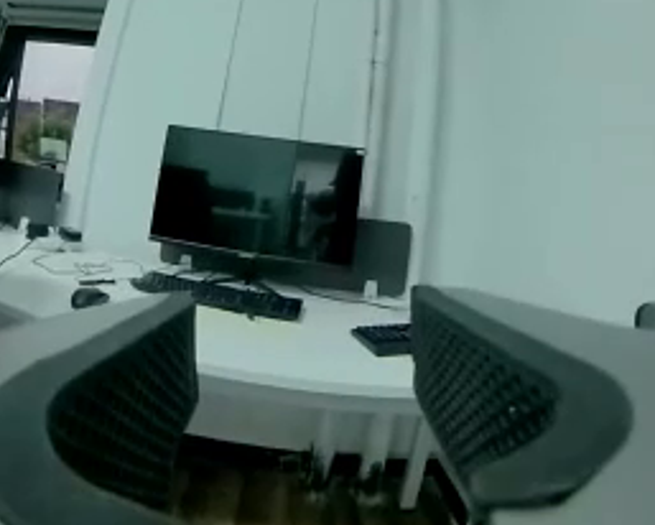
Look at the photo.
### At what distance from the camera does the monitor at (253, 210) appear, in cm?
Maybe 112.2 cm.

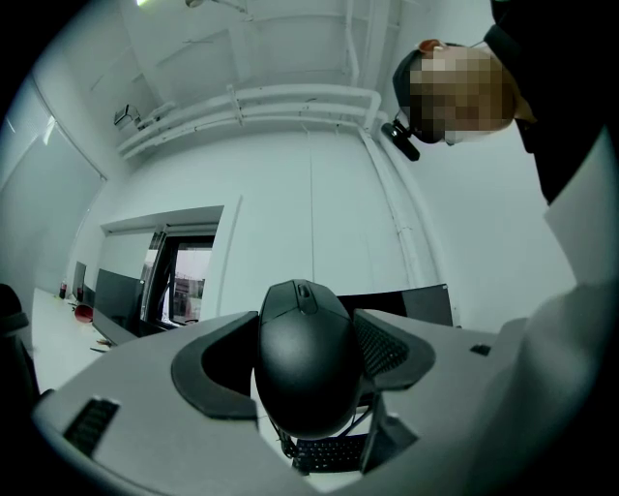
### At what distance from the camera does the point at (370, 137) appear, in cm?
Maybe 115.3 cm.

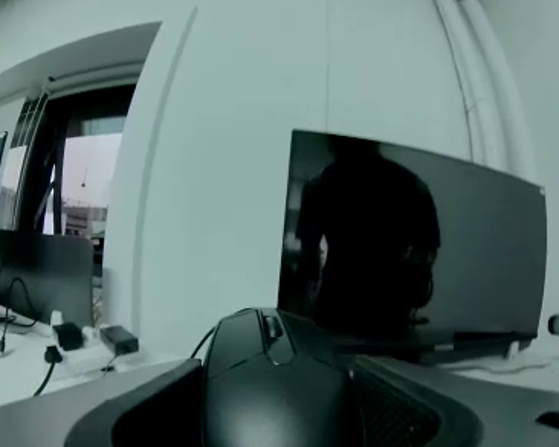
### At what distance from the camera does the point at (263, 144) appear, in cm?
Maybe 60.3 cm.

